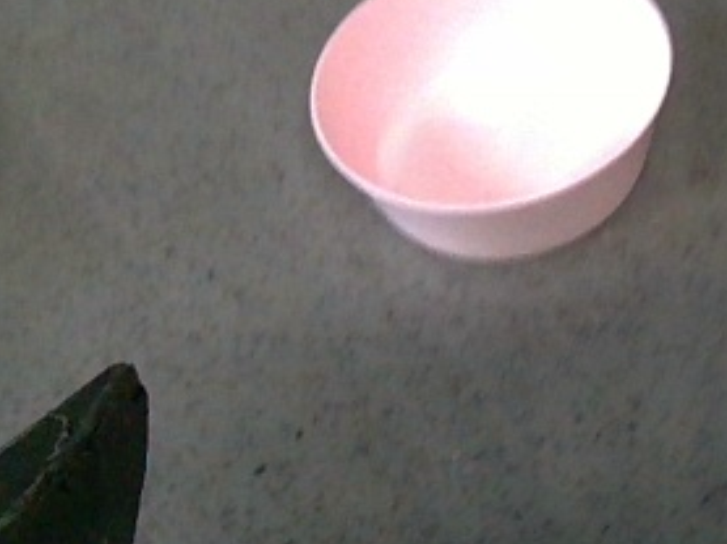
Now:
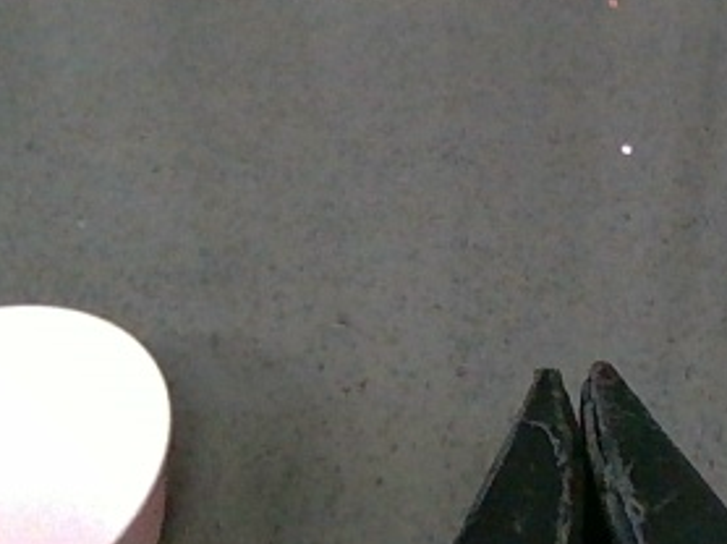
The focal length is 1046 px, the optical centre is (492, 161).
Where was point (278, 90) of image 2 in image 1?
out of view
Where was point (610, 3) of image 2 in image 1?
out of view
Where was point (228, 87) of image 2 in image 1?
out of view
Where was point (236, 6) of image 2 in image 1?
out of view
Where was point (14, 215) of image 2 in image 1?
out of view
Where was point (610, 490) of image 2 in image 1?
on the gripper
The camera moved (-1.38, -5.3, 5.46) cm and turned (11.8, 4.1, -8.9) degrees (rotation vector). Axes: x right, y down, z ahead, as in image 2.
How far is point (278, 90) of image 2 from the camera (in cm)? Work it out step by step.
Same point in image 1: out of view, so can't triangulate
Depth ≈ 55.0 cm
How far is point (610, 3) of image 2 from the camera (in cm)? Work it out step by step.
Same point in image 1: out of view, so can't triangulate
Depth ≈ 63.9 cm
